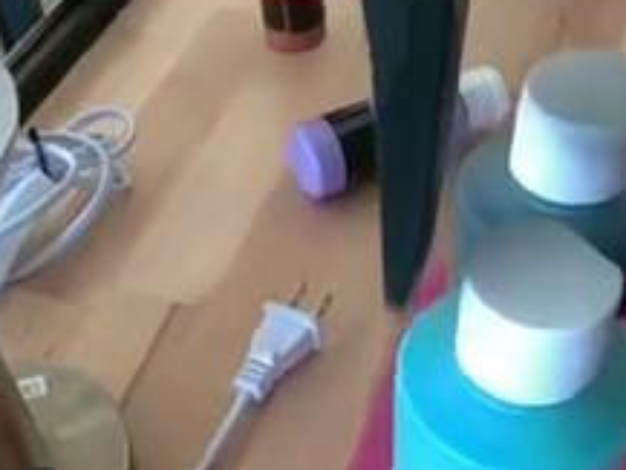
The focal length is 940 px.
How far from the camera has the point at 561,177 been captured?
0.21 m

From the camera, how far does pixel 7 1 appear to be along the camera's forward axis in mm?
540

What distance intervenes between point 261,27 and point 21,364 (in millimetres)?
257

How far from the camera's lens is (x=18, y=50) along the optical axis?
491 millimetres

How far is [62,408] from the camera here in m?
0.33

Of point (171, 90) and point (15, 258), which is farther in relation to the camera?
point (171, 90)

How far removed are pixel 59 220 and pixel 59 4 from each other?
16.0 centimetres

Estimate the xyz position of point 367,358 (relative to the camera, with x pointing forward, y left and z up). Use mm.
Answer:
(361, -21, -49)

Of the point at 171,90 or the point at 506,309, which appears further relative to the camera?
the point at 171,90

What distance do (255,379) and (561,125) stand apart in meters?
0.17

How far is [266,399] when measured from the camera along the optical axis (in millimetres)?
349

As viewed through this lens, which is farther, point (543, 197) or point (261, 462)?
point (261, 462)

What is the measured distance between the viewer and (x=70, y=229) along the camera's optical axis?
39.4cm

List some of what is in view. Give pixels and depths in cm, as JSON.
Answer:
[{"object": "darker bottle", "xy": [572, 197], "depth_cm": 20.9}]

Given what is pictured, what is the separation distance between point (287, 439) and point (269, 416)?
0.039ft

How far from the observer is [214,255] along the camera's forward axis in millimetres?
404

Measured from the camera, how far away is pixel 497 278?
16.7 cm

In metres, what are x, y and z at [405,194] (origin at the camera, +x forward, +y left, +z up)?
(0.157, -0.015, 0.006)
